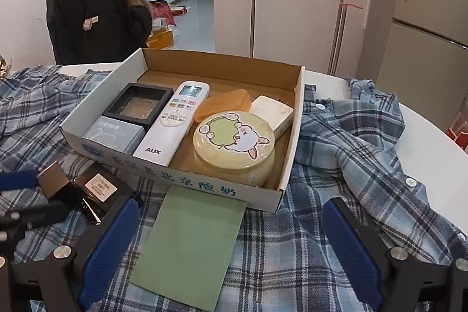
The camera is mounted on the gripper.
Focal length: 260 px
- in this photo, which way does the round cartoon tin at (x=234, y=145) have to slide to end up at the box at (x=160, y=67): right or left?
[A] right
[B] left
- [B]
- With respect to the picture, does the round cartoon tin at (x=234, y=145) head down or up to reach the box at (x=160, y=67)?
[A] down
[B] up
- [B]
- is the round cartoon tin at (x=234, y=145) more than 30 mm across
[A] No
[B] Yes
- [B]
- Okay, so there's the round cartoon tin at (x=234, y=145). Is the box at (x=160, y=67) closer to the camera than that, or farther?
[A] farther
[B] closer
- [A]
